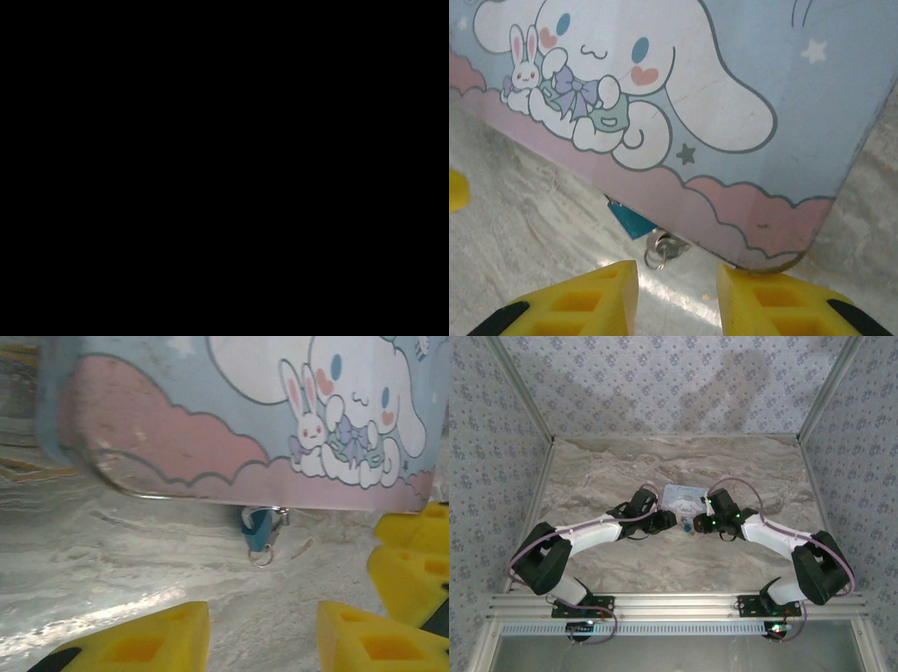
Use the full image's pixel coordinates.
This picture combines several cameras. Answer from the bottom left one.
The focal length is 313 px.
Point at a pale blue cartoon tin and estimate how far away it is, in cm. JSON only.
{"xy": [239, 399], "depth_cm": 7.7}
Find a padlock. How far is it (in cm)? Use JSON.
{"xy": [255, 530], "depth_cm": 16.3}
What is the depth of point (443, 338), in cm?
14.1
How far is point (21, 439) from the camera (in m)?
0.106
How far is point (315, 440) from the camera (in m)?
0.096
